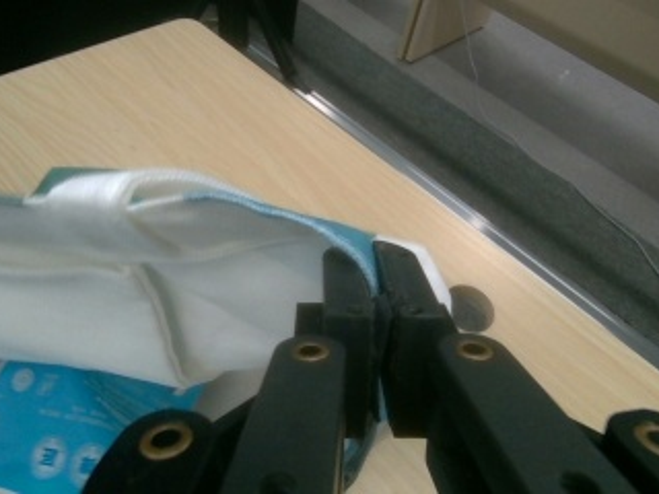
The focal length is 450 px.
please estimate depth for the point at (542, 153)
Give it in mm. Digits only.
1597

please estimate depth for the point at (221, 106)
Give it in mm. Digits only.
526

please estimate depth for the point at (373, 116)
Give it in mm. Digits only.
1576

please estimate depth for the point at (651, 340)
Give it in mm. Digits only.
1228

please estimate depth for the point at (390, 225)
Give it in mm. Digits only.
464

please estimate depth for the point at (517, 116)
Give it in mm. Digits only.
1698

